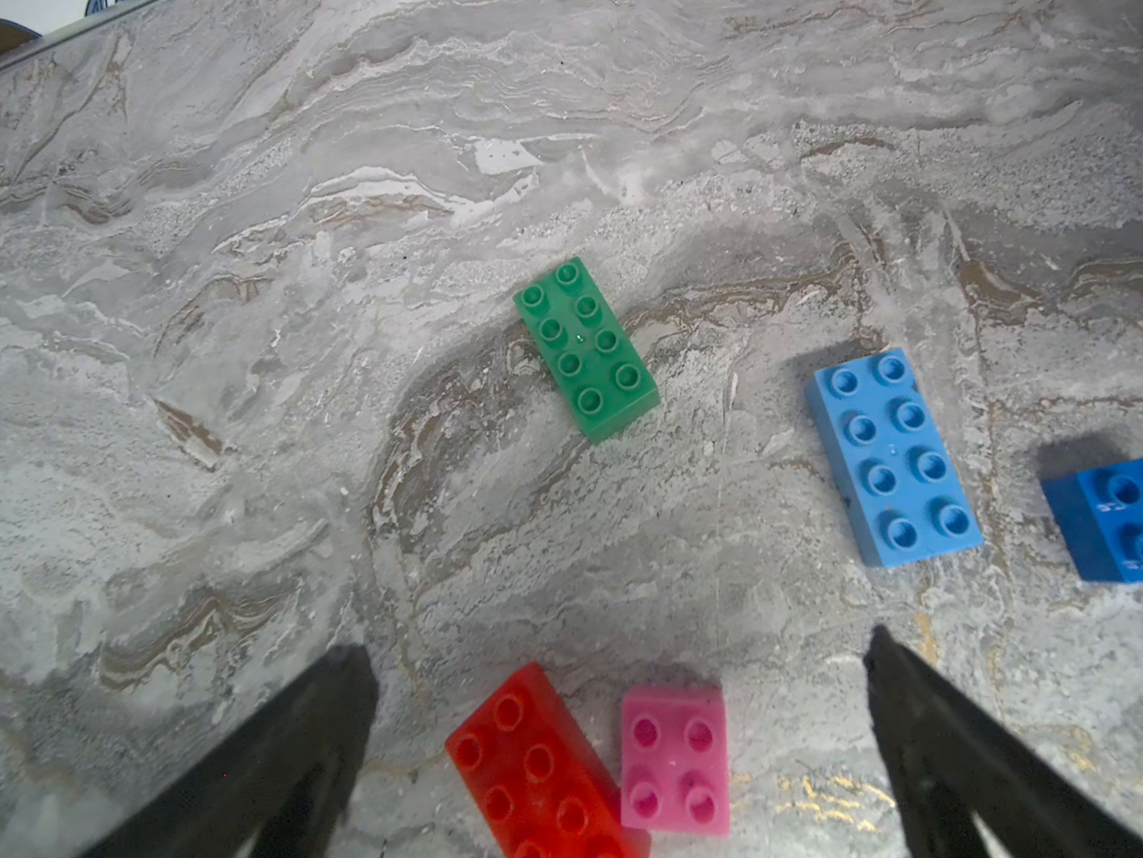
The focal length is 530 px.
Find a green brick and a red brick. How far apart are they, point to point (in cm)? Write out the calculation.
Green brick: pixel (584, 349), depth ≈ 20.6 cm
Red brick: pixel (543, 774), depth ≈ 15.9 cm
Gap in the image plane ≈ 12.3 cm
Depth gap = 20.6 − 15.9 = 4.7 cm
Straight-line distance = √(gap in the image plane² + depth gap²) = √(12.3² + 4.7²) = 13.2 cm
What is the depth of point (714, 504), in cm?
19.8
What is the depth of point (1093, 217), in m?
0.209
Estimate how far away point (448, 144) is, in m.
0.272
